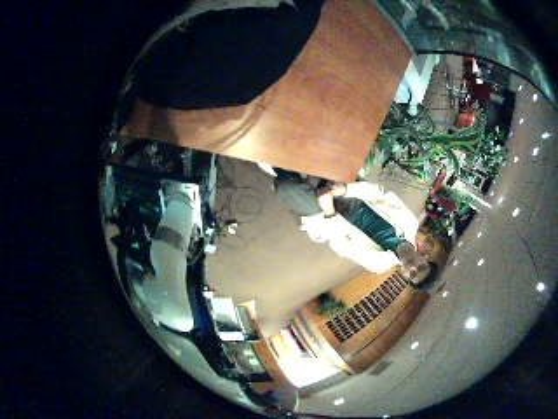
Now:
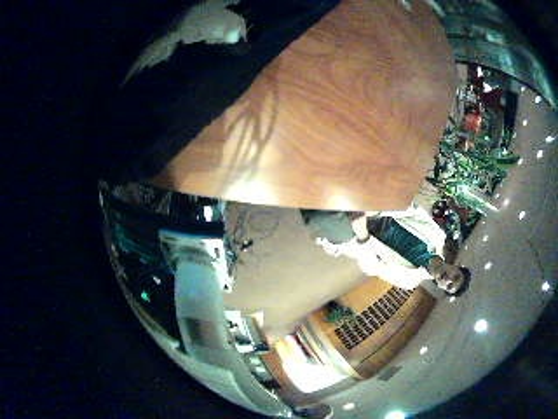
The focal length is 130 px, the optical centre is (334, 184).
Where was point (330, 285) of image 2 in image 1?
[320, 275]
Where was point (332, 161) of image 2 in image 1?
[252, 127]
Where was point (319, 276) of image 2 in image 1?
[308, 265]
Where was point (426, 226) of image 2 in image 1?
[398, 211]
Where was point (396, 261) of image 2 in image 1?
[365, 242]
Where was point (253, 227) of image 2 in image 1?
[239, 210]
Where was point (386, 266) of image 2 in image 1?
[356, 247]
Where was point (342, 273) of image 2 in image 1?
[330, 263]
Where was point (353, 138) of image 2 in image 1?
[265, 113]
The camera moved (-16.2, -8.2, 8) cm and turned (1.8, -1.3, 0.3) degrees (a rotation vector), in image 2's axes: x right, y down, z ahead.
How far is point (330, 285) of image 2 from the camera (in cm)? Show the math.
Same point in image 1: (320, 275)
Lens distortion: too large to triangulate
Estimated depth: about 245.7 cm
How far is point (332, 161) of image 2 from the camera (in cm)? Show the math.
Same point in image 1: (252, 127)
Lens distortion: too large to triangulate
Estimated depth: about 15.7 cm
